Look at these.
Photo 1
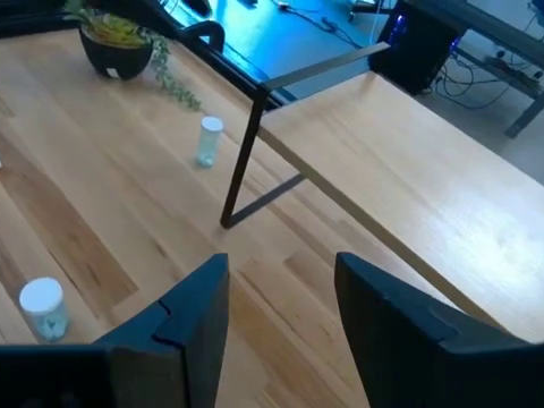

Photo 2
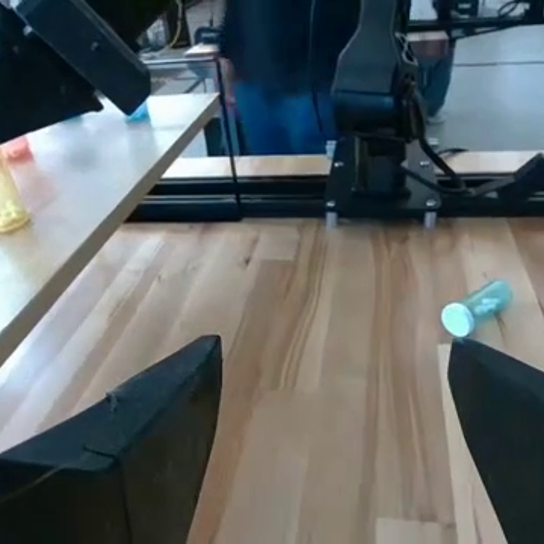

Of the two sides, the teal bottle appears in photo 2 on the right.
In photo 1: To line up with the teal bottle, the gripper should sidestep left.
